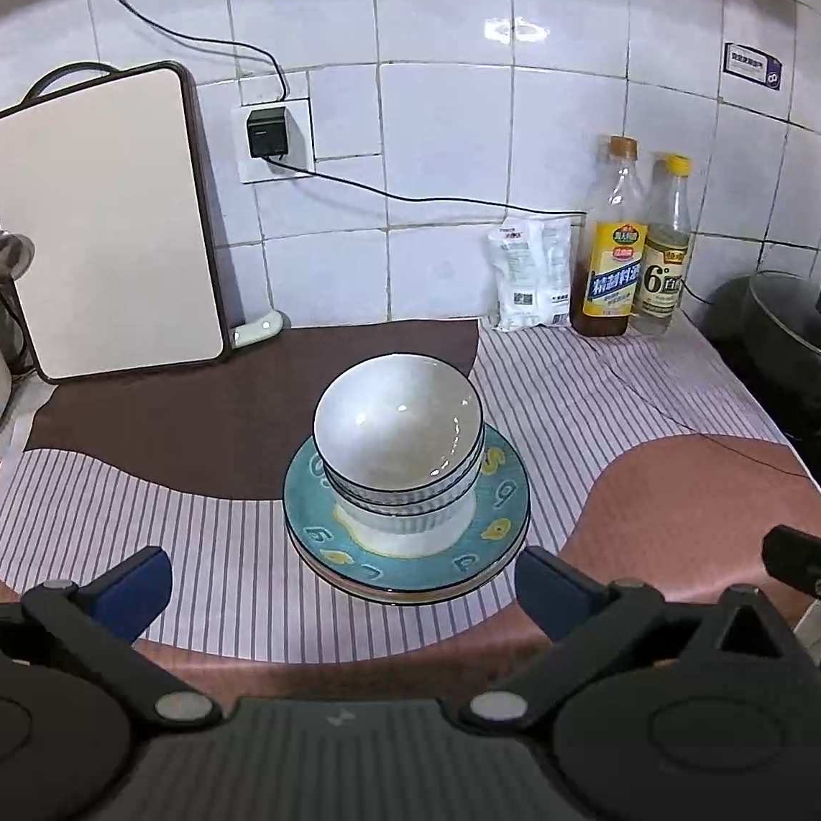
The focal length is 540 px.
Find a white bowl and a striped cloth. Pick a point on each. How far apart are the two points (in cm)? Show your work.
White bowl: at (401, 412), depth ≈ 38.7 cm
Striped cloth: at (573, 402), depth ≈ 56.0 cm
Offset across the image ≈ 21.9 cm
Depth offset = 56.0 - 38.7 = 17.3 cm
Distance = √(offset across the image² + depth offset²) = √(21.9² + 17.3²) = 27.9 cm
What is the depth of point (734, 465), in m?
0.471
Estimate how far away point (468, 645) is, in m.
0.379
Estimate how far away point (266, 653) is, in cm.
38.3
